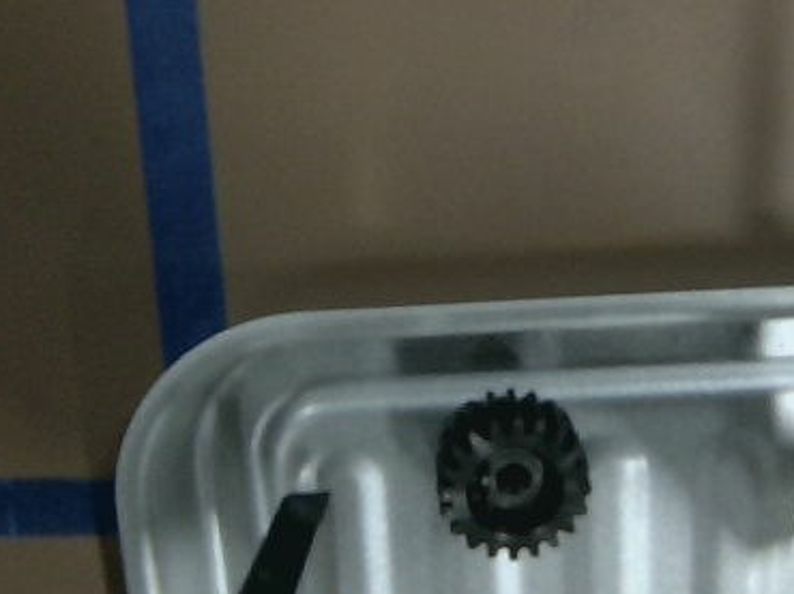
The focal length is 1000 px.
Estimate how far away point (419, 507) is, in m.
0.15
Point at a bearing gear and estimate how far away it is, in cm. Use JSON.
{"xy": [511, 455], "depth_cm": 13.9}
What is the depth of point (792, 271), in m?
0.15
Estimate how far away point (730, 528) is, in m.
0.15
